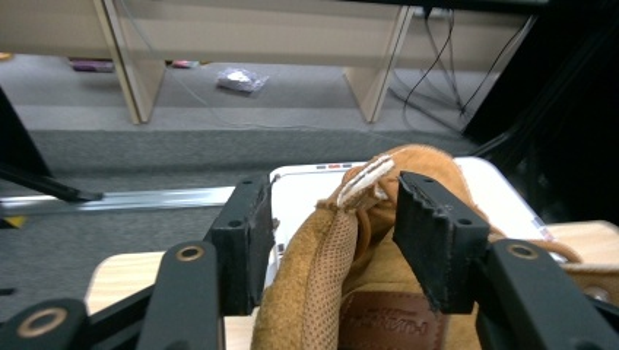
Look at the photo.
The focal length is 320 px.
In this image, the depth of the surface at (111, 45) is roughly 131 cm.
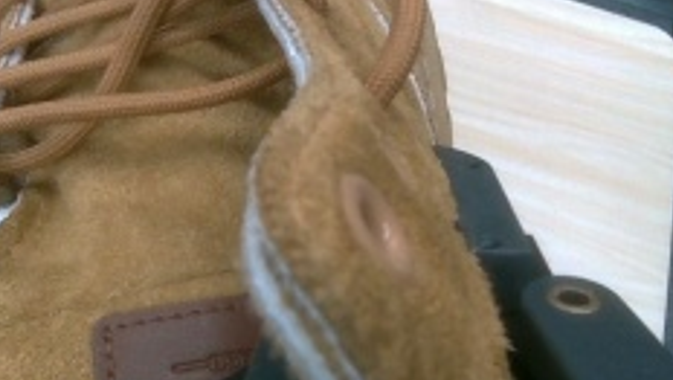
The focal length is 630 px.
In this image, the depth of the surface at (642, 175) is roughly 38 cm.
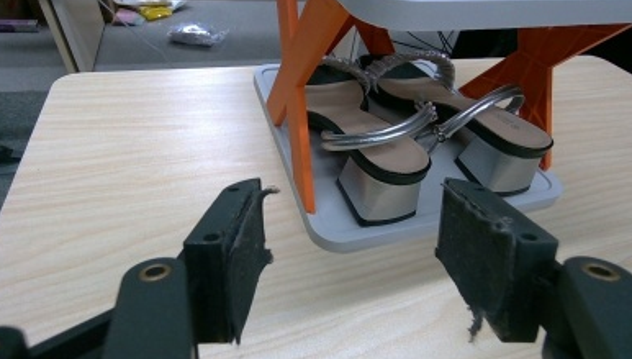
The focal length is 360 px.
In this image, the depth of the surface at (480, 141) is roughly 30 cm.
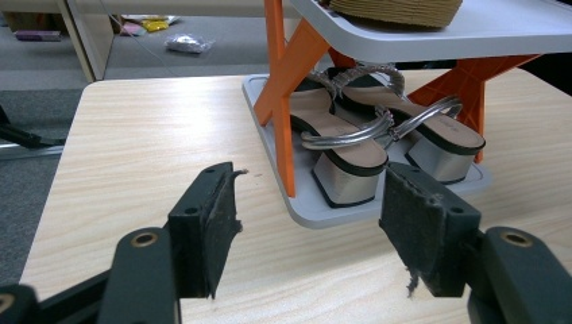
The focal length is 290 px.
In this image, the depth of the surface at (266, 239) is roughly 26 cm.
